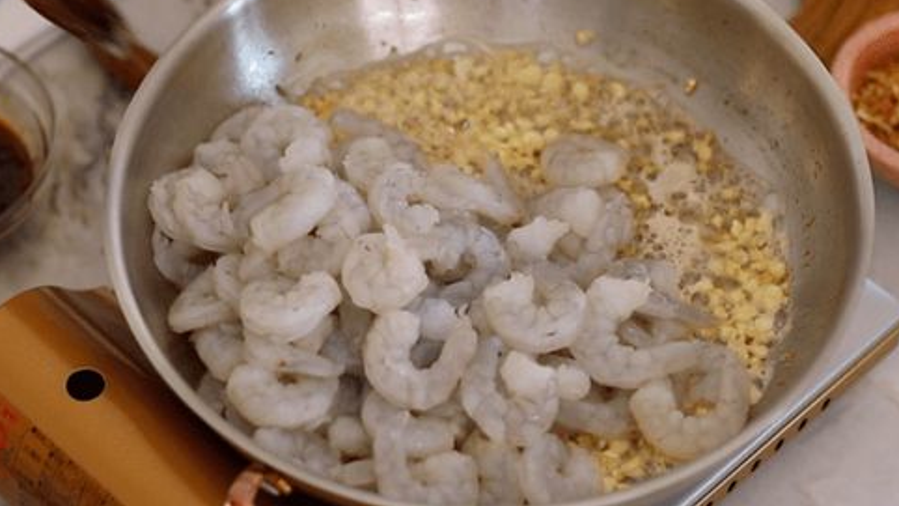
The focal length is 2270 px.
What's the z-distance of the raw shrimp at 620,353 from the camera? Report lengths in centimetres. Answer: 88.0
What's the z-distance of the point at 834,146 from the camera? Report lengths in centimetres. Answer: 90.4
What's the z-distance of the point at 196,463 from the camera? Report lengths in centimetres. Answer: 86.2
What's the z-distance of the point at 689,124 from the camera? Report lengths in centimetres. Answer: 99.7
